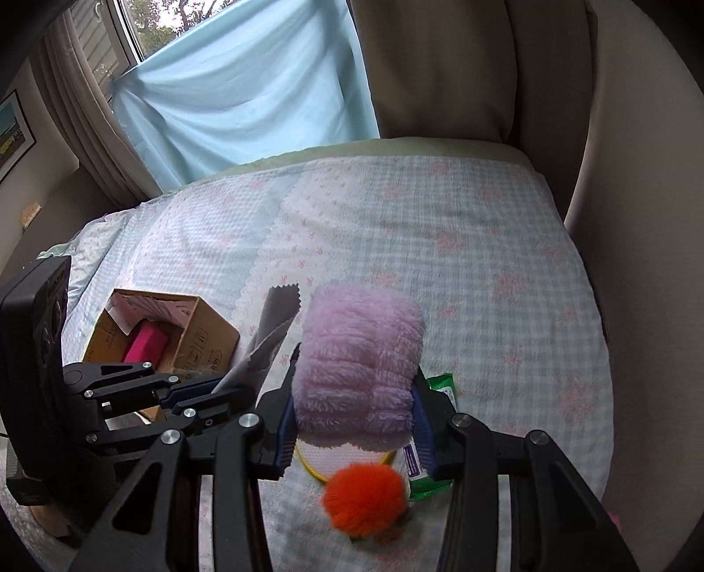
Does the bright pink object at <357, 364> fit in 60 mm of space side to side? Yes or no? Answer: Yes
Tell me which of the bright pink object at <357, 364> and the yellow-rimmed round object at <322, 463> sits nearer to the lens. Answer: The bright pink object
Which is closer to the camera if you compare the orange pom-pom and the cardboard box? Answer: The orange pom-pom
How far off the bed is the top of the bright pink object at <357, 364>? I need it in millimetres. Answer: 207 mm
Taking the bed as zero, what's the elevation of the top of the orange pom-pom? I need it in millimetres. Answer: 65 mm
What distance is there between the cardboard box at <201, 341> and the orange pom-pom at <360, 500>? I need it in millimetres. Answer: 259 mm
